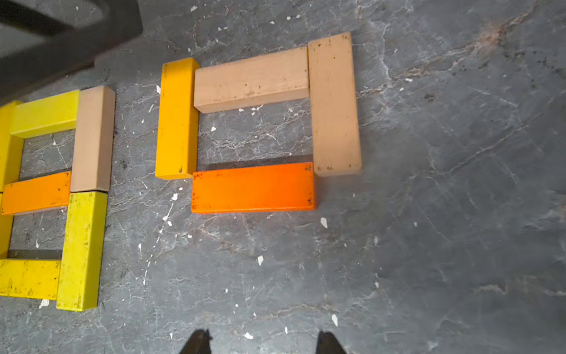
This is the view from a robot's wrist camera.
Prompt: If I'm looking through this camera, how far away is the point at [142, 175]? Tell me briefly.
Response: Approximately 23.2cm.

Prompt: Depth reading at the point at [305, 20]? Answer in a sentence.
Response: It's roughly 22.3cm from the lens.

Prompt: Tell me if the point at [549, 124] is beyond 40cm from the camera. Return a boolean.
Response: False

